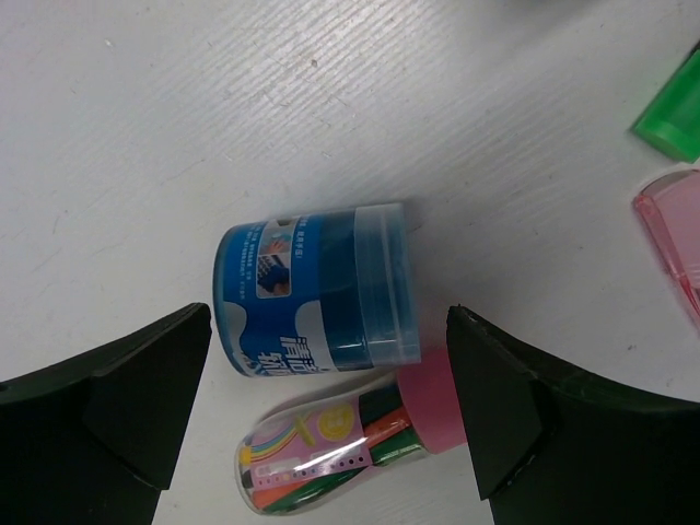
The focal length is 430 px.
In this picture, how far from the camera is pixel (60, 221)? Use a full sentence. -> The distance between the lens and pixel (60, 221) is 21.7 cm.
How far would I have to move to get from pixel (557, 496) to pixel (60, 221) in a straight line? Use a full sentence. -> The estimated distance from pixel (60, 221) to pixel (557, 496) is 23.9 cm.
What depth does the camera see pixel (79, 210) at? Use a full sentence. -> The camera depth at pixel (79, 210) is 21.4 cm.
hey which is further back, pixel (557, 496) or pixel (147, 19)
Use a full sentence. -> Out of pixel (557, 496) and pixel (147, 19), the one further from the camera is pixel (147, 19).
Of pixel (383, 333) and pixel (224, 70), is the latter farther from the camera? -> Yes.
